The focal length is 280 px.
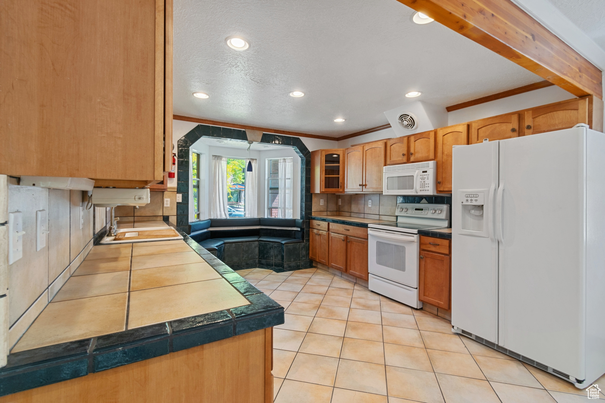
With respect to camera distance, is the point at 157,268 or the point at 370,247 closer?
the point at 157,268

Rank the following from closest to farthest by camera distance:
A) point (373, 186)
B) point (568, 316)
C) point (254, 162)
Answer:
point (568, 316) < point (373, 186) < point (254, 162)

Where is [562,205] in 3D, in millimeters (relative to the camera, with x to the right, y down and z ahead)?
(1681, 25, 1787)

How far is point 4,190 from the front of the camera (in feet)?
1.79

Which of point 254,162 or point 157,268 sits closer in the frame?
point 157,268

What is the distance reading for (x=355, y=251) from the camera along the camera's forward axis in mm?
3777

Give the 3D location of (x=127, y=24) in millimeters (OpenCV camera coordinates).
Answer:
(-398, -403, 630)

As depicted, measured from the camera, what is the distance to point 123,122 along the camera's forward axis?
2.08 feet

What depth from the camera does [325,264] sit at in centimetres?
435

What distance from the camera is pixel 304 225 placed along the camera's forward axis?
469 cm

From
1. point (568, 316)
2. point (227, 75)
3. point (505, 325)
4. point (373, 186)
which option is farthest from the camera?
point (373, 186)

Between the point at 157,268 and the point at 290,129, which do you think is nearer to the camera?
the point at 157,268

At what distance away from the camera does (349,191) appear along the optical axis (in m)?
4.30

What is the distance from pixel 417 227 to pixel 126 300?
9.36ft

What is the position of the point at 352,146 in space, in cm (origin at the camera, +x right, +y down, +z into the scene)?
(80, -90, 449)

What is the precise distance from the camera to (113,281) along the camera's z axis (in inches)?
41.5

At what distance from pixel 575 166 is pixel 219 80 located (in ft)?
9.03

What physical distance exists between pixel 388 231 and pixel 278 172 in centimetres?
305

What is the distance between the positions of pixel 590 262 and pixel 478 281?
67 cm

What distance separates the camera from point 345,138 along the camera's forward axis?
191 inches

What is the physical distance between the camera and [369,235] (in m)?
3.47

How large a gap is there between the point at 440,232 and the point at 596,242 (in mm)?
1033

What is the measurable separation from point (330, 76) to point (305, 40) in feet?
1.97
